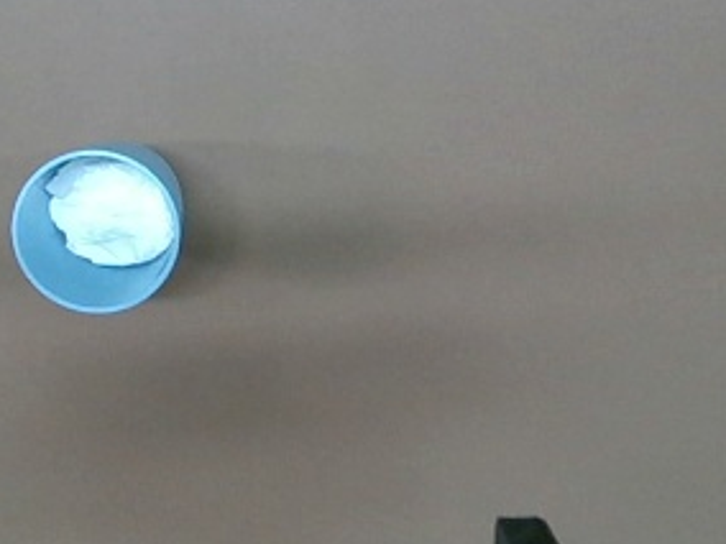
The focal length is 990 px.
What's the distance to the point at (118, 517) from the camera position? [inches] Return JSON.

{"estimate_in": 23.9}

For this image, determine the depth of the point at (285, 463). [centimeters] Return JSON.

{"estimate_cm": 60.6}

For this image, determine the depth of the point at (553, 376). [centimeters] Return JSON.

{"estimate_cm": 60.5}

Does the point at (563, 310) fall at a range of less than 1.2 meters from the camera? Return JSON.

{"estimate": true}

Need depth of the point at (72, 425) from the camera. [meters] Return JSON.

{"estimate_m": 0.587}

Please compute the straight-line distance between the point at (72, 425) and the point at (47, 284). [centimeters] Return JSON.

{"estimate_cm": 14.0}

